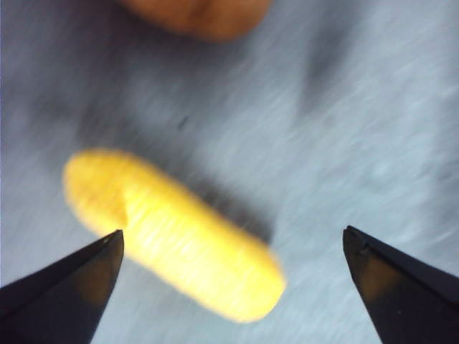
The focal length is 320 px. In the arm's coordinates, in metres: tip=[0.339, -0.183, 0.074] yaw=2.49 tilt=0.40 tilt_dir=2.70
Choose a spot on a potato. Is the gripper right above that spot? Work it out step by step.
Potato: pixel (196, 12)
Spot straight below the gripper: (206, 206)
Offset right in the picture ≈ -0.007 m
Offset up in the picture ≈ 0.088 m
Picture right, in the arm's axes = (cos(yaw), sin(yaw)) = (cos(2.49), sin(2.49)) = (-0.795, 0.606)
Picture up, in the arm's axes = (-sin(yaw), cos(yaw)) = (-0.606, -0.795)
Move = offset right × picture right + offset up × picture up = -0.007 × (-0.795, 0.606) + 0.088 × (-0.606, -0.795) = (-0.048, -0.074) m
Target = tip + move = (0.339, -0.183) + (-0.048, -0.074) = (0.291, -0.257) m
Length of the move = √((-0.048)² + (-0.074)²) = 0.088 m
Lined up (within 0.02 m)? 0.088 ≥ 0.02, so no
